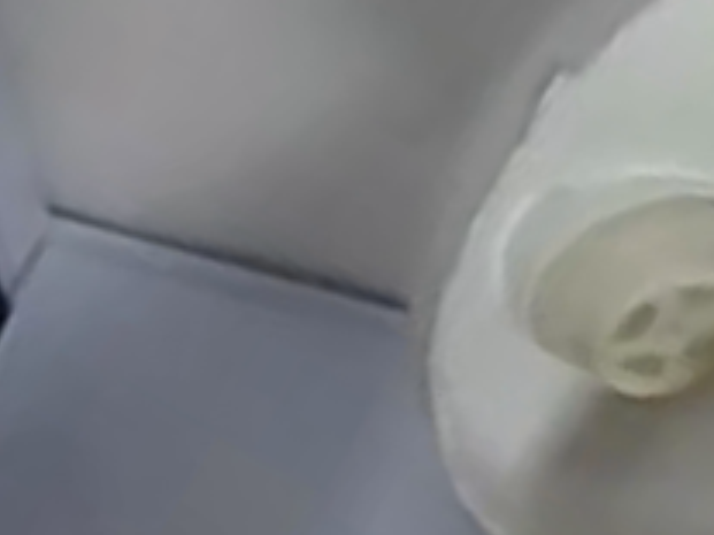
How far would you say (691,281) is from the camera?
414 mm

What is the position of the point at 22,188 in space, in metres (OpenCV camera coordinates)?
(-0.111, -0.027, 0.770)

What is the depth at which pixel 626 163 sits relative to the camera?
0.42m

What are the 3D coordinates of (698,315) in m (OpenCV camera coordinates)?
(0.063, 0.009, 0.419)

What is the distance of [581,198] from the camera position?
428 millimetres

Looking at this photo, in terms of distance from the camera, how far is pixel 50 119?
0.74 m

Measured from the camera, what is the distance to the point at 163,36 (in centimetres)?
70.0

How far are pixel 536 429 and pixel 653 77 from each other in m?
0.09

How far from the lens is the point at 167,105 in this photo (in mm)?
727

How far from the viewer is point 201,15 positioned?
0.69 meters

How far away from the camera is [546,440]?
1.539ft

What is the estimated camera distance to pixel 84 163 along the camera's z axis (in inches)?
29.79

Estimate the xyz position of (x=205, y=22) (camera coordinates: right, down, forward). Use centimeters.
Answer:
(-4.6, -7.4, 69.3)

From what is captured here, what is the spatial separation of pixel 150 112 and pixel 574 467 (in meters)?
0.29

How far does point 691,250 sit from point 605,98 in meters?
0.03
